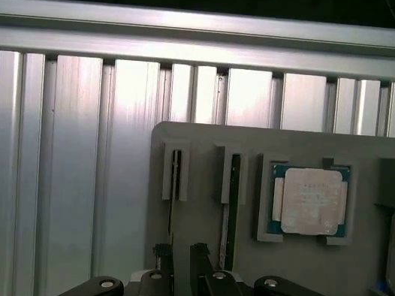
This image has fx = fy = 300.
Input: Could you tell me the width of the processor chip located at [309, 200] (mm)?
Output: Best guess: 39 mm.
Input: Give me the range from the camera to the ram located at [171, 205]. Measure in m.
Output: Roughly 0.186 m from the viewpoint.
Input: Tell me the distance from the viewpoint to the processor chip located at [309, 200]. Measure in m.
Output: The camera is 0.191 m from the processor chip located at [309, 200].
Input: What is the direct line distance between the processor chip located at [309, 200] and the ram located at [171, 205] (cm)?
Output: Close to 9.0 cm.
